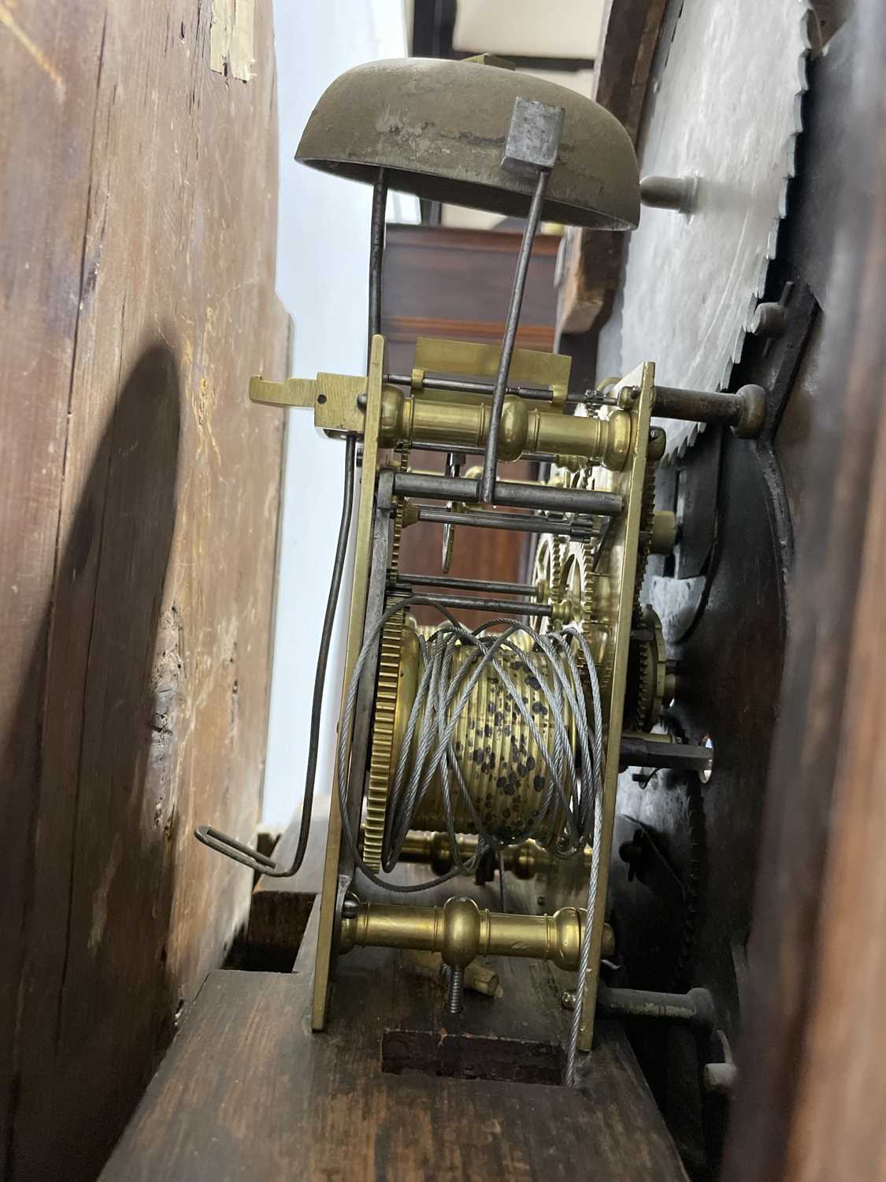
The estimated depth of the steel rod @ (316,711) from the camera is 302 mm.
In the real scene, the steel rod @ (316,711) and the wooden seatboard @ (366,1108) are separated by 96 mm, point to point.
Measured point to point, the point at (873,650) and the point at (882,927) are 28 mm apart.
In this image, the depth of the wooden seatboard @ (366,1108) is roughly 246 mm.
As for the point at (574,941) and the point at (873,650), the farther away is the point at (574,941).
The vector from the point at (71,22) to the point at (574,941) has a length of 219 mm.
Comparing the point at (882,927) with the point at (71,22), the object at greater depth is the point at (71,22).
